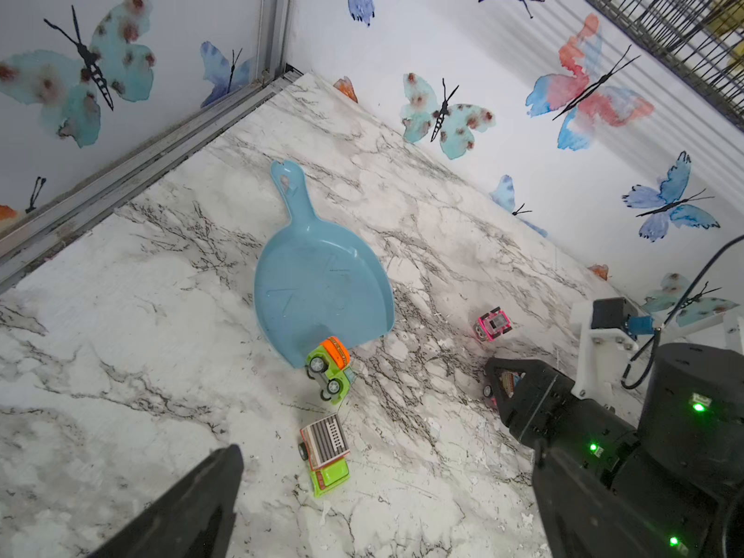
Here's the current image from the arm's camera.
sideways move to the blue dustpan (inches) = left: 2.6
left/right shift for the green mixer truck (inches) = left: 1.9
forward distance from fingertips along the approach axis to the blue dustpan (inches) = 9.1
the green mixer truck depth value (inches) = 10.5
